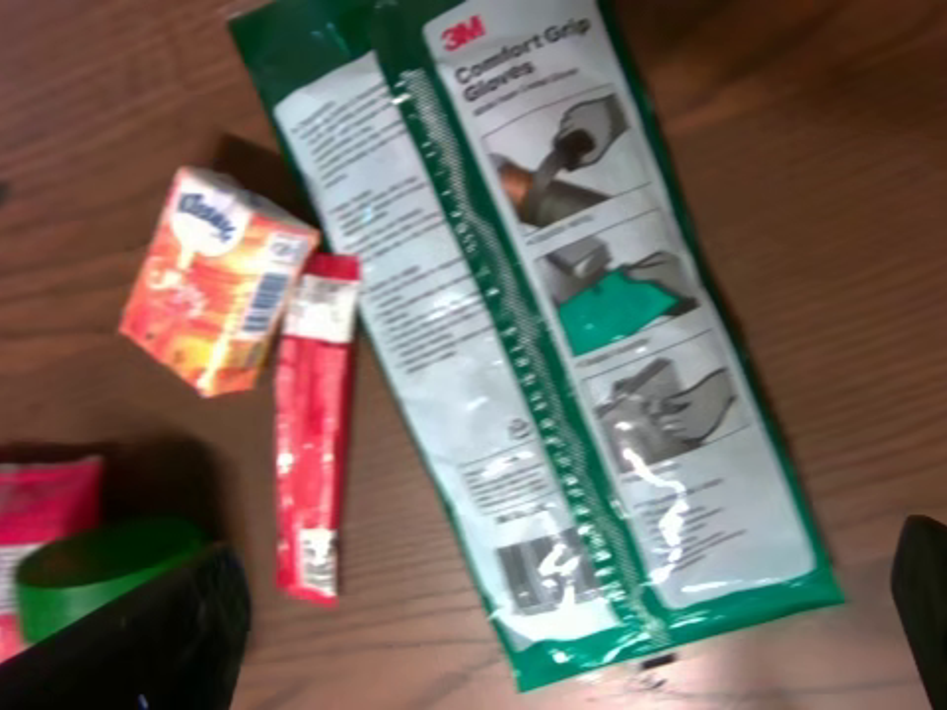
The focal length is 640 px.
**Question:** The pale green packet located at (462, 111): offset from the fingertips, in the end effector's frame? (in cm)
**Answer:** 3.4 to the left, 5.4 up and 17.2 forward

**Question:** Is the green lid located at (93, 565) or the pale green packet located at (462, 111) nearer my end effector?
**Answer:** pale green packet

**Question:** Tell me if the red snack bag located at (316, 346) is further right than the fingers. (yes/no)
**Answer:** no

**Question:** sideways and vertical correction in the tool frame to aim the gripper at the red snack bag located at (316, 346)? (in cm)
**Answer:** 9.5 to the left and 3.2 down

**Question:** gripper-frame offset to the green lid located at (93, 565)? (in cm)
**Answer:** 18.2 to the left, 10.9 down and 11.9 forward

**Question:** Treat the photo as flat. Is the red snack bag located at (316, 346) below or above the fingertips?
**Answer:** above

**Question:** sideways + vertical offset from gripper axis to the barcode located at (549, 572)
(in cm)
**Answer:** 0.3 to the left and 11.5 down

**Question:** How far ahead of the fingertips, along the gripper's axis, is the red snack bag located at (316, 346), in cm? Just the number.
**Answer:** 15.9

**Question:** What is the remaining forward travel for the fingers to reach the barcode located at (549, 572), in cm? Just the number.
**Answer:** 12.4

